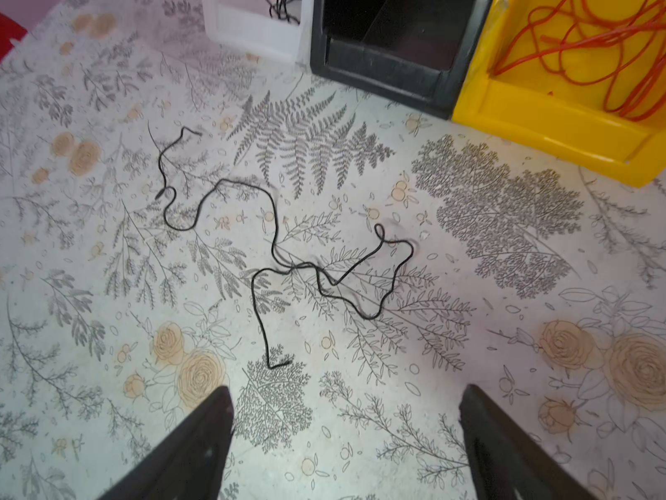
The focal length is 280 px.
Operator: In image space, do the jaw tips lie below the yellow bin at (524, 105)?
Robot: yes
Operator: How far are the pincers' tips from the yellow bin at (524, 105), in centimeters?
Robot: 19.0 centimeters
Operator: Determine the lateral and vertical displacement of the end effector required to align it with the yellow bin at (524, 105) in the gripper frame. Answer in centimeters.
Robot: right: 11.3 centimeters, then up: 8.1 centimeters
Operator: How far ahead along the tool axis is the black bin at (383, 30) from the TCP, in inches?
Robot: 10.1 inches
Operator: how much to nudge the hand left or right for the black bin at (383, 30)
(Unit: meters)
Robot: right: 0.038 meters
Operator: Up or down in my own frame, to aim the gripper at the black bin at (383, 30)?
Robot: up
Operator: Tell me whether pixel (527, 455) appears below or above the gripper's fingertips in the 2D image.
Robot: below
